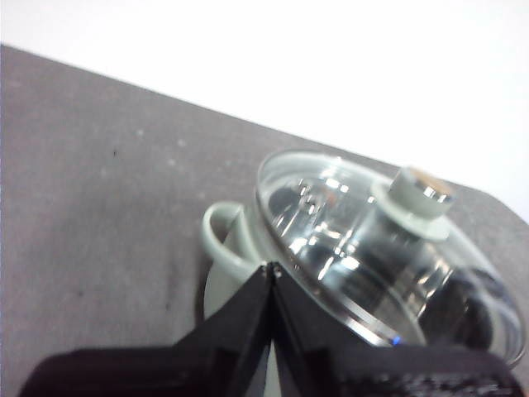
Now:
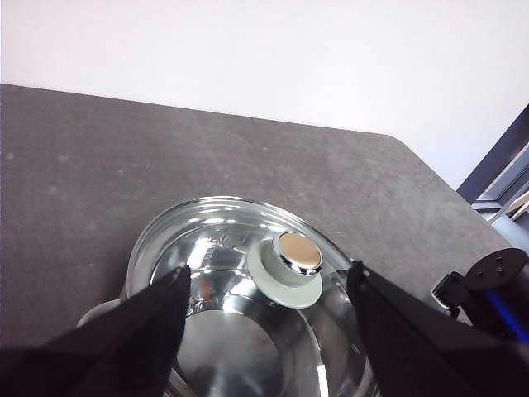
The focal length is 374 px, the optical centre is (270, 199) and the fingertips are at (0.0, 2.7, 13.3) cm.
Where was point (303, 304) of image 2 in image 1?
[434, 236]
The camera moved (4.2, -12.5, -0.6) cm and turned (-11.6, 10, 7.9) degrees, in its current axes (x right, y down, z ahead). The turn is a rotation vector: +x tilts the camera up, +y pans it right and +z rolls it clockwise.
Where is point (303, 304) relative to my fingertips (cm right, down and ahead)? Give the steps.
Same point in image 1: (434, 236)
Lens distortion: small
With the camera's turn undone = (434, 236) rotated by (11.6, -10, -7.9) degrees = (360, 143)
Parallax in y = 143 − 304 = -161 px
Pixels from centre = 143 − 199 = -56 px
Depth = (focal length × move down − pixels from centre × move ahead) ÷ parallax = (374 × (-12.5) − (-56) × (-0.6)) ÷ (-161) = (-4675 − 33.6) ÷ (-161) = -4708.6 ÷ (-161) = 29.2 cm
Right of the camera = (x − centre x) × depth ÷ focal length = (303 − 270) × 29.2 ÷ 374 = 2.6 cm
Down from the camera = (y − centre y) × depth ÷ focal length = (304 − 199) × 29.2 ÷ 374 = 8.2 cm
Offset = (right, down, depth) − fingertips = (2.6, 8.2, 29.2) − (0.0, 2.7, 13.3) = (2.6, 5.5, 15.9) cm
Between the fingers? no
